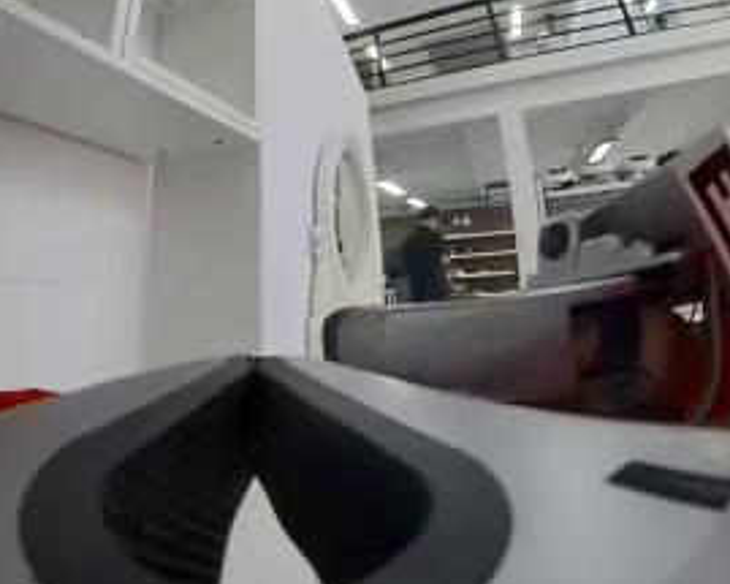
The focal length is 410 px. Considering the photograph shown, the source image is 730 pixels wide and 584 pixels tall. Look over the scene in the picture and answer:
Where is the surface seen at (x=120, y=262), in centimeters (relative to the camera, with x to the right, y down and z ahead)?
(-38.2, -3.1, 57.9)

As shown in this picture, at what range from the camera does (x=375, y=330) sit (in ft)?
0.44

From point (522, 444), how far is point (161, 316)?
0.64 metres

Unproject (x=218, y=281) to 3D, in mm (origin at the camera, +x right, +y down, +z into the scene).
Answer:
(-212, -10, 587)

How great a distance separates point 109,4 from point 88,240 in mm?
357

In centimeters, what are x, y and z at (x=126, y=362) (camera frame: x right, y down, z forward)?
(-37.8, 13.6, 61.4)

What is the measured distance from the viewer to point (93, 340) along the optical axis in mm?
543

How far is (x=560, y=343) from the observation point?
0.427ft

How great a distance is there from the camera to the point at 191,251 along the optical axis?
59.0 cm

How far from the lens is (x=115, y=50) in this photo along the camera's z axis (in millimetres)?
293

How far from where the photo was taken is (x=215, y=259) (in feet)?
1.91

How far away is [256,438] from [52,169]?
54.2 cm

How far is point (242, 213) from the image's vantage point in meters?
0.57

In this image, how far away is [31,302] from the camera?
430 mm

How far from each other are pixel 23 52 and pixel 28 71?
3.9 centimetres

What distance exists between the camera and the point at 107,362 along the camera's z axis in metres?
0.57
